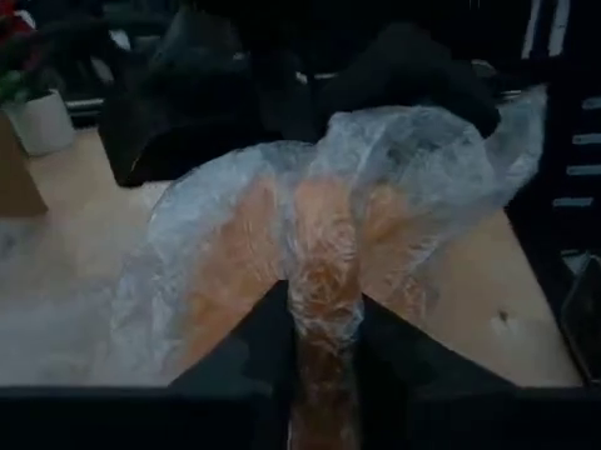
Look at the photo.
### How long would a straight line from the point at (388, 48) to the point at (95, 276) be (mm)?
It comes to 251 mm.

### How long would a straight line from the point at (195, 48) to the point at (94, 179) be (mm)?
It comes to 351 mm.

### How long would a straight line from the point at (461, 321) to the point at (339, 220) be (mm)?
It comes to 162 mm.

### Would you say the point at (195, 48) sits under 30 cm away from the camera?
Yep

